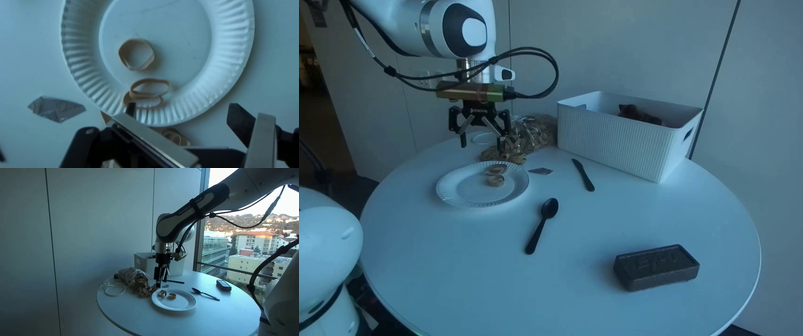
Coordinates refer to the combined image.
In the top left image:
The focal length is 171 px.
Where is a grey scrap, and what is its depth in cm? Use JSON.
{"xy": [57, 109], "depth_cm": 24.0}
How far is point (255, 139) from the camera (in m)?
0.095
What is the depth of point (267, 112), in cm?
25.2
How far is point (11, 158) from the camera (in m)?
0.264
